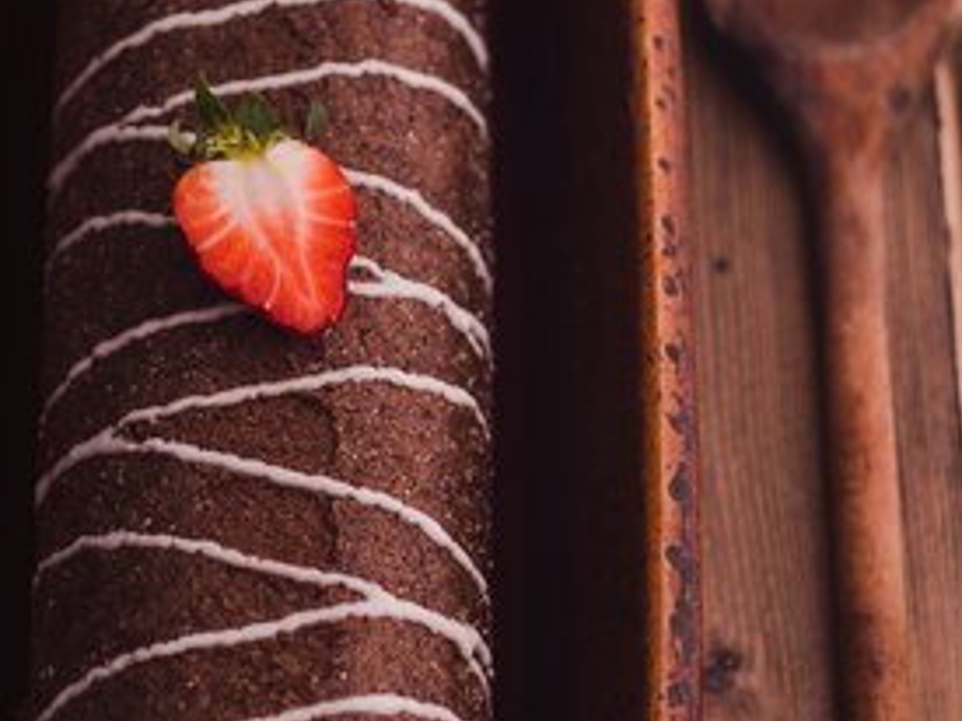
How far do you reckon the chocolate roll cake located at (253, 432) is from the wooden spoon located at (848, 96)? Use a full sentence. Between the chocolate roll cake located at (253, 432) and the wooden spoon located at (848, 96), the distance is 16.0 cm.
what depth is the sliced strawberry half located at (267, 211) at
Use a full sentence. The estimated depth of the sliced strawberry half located at (267, 211) from the camera is 63.6 cm.
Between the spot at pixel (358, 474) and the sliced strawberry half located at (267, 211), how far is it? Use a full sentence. The segment joining the sliced strawberry half located at (267, 211) and the spot at pixel (358, 474) has a length of 4.7 cm.
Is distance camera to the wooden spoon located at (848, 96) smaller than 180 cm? Yes.
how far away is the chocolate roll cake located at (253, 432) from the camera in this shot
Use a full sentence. The estimated depth of the chocolate roll cake located at (253, 432) from the camera is 63.7 cm.
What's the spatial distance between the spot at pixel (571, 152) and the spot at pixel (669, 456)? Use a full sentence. The actual distance between the spot at pixel (571, 152) and the spot at pixel (669, 456) is close to 9.2 cm.
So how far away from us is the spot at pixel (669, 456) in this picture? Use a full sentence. The camera is separated from the spot at pixel (669, 456) by 63.0 cm.
